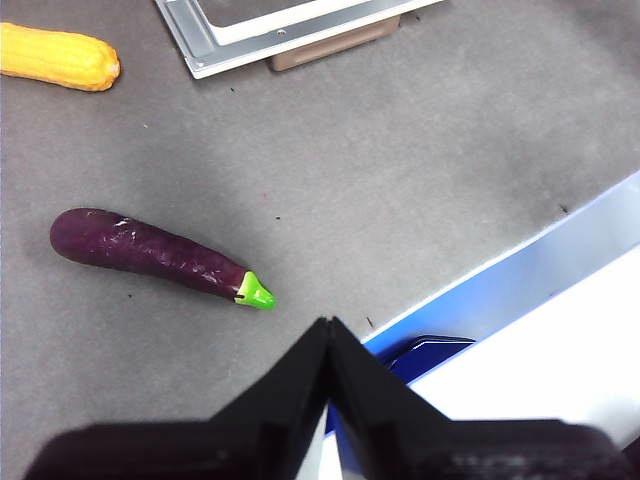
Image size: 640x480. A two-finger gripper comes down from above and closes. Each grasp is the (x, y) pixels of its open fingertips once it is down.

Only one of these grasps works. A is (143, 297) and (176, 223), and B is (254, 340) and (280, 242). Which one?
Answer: A

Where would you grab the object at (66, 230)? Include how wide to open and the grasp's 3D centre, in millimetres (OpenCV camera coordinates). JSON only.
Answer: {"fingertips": [[158, 296], [183, 228]], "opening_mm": 56, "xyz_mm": [-120, 16, 348]}

